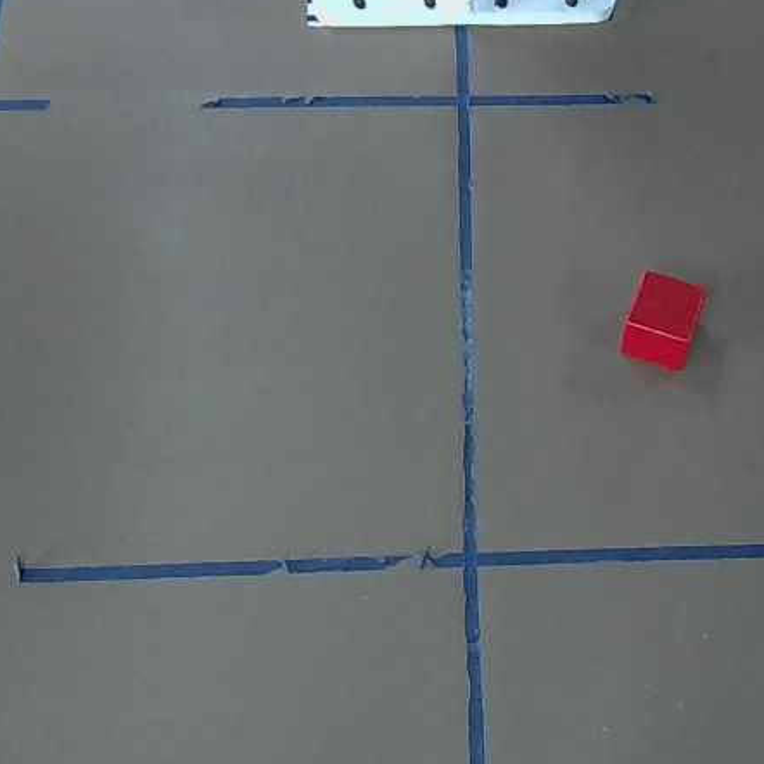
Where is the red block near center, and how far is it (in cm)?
(662, 322), 86.3 cm
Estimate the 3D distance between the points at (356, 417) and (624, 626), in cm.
24.8
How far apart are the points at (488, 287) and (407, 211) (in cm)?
9.9
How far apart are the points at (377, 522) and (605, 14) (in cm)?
49.5
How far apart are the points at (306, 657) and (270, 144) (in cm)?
42.4
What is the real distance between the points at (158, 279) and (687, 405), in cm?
41.7
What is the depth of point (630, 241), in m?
0.948
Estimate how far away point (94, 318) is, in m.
0.900
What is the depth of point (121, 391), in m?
0.876
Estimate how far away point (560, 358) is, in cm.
90.4
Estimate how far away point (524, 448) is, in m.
0.875
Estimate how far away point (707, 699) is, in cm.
80.6
